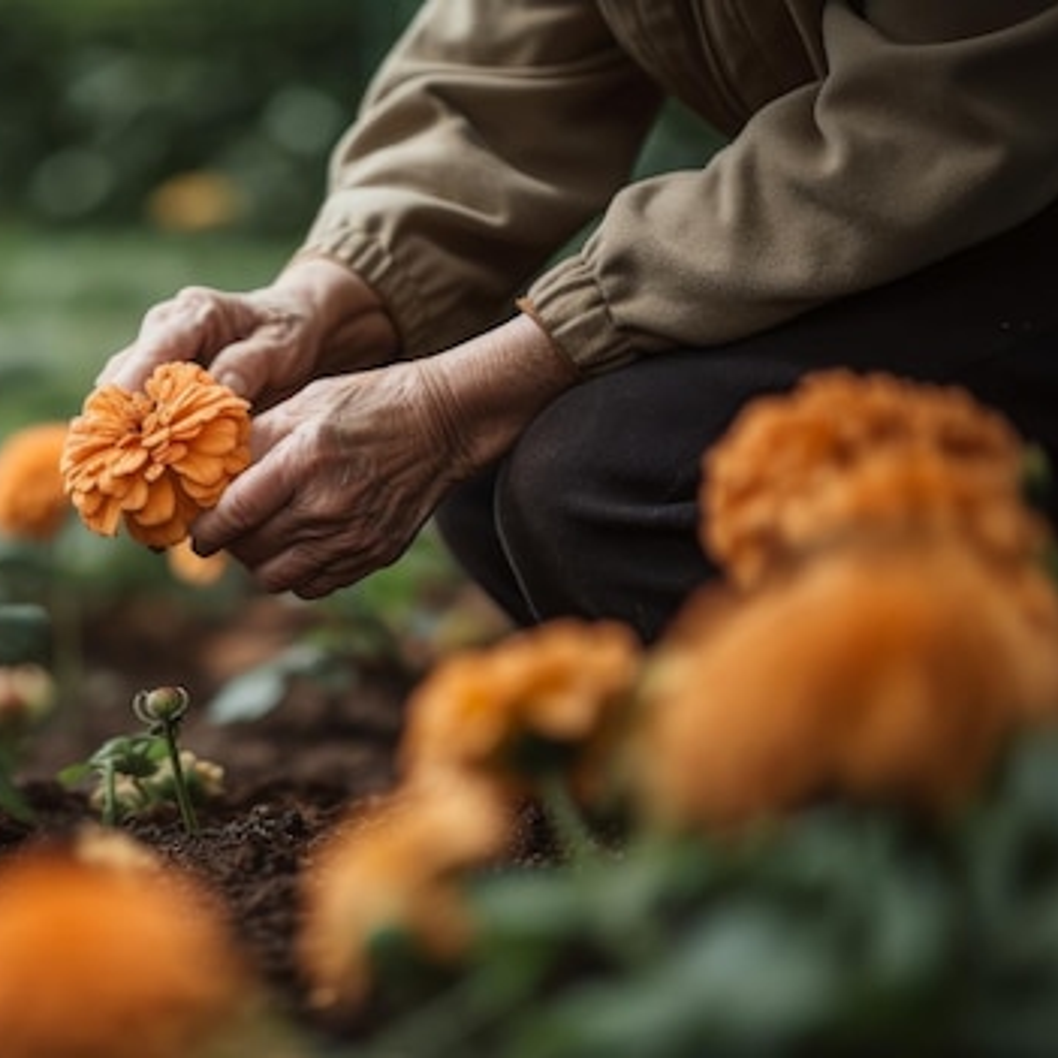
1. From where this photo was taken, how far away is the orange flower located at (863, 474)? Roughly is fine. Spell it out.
Thirty-six inches.
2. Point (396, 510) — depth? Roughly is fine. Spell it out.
Fifty inches.
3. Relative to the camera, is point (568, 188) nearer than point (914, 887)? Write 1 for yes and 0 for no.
0
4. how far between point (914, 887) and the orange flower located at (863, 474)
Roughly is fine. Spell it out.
Five inches.
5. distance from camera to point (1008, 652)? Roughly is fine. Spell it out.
Thirty-four inches.
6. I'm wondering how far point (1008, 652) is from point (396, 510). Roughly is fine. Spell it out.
Seventeen inches.
